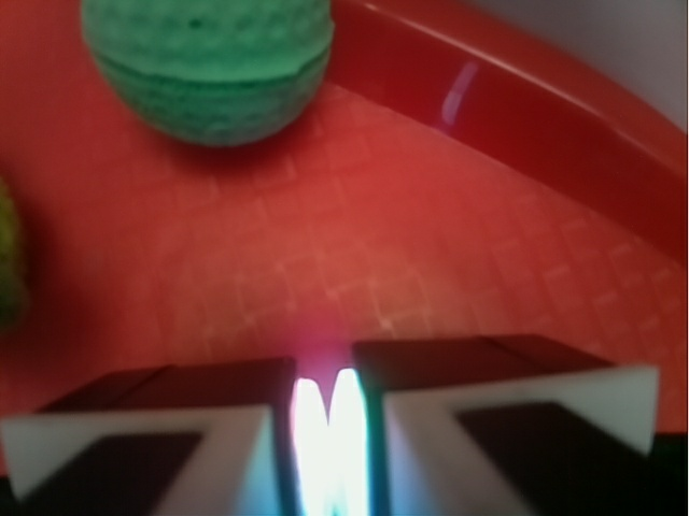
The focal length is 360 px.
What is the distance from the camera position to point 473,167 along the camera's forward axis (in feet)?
0.250

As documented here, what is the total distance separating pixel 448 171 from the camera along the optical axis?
7.6cm

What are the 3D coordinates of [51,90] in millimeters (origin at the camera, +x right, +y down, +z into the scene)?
(-65, -40, 77)

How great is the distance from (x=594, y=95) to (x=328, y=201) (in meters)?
0.056

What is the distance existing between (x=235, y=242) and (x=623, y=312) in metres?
0.084

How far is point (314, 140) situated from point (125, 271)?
0.048 metres

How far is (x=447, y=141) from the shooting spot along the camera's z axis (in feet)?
0.253

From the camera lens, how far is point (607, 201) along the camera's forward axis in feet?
0.237

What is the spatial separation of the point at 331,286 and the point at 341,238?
10 millimetres

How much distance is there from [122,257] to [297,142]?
4.4 centimetres

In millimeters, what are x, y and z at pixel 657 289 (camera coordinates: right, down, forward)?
(74, 6, 73)

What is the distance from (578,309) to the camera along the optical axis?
0.072 meters

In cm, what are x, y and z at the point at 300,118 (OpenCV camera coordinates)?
(-0.6, -3.2, 7.7)

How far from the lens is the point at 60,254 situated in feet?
0.235

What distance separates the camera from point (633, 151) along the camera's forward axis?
0.063m

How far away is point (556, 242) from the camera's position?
74 mm

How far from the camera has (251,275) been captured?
0.237ft

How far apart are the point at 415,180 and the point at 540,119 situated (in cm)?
2.7
